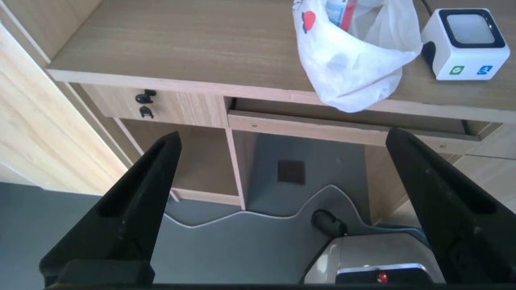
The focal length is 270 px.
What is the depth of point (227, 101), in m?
0.490
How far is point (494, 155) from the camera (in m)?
0.523
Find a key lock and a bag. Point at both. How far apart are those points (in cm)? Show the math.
Key lock: pixel (142, 97), depth: about 47.9 cm
Bag: pixel (353, 60), depth: about 33.9 cm
Difference in the image plane: about 33.3 cm
Depth difference = 47.9 - 33.9 = 14.0 cm
Total distance = sqrt(difference in the image plane^2 + depth difference^2) = sqrt(33.3^2 + 14.0^2) = 36.1 cm
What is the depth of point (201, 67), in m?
0.447
